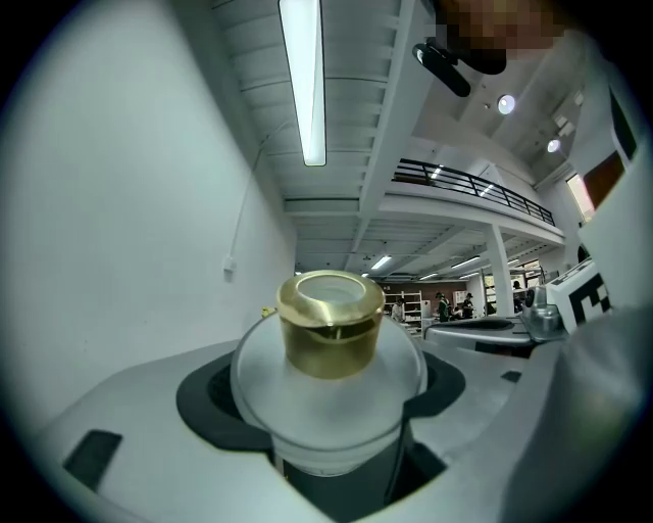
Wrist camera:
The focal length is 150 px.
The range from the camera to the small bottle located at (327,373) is 0.07 meters.
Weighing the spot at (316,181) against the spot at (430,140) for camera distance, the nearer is the spot at (316,181).
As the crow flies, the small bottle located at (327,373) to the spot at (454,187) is 3.71 meters.
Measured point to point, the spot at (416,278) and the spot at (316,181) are 5.08 meters apart.
